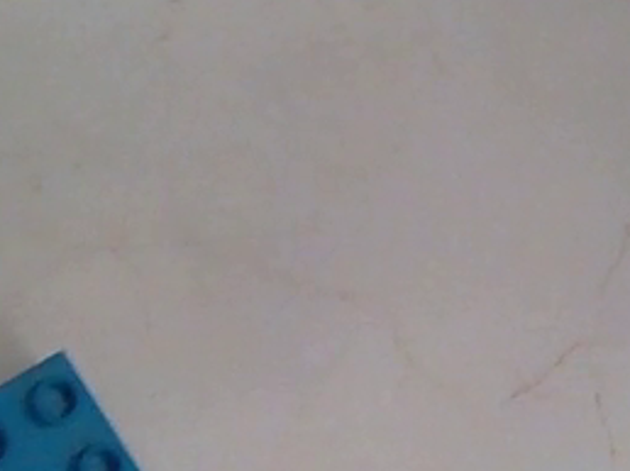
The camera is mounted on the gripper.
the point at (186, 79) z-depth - 249 millimetres
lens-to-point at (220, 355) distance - 234 millimetres
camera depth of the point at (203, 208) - 242 millimetres
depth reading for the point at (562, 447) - 284 millimetres
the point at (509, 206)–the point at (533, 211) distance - 10 millimetres
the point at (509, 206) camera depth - 296 millimetres
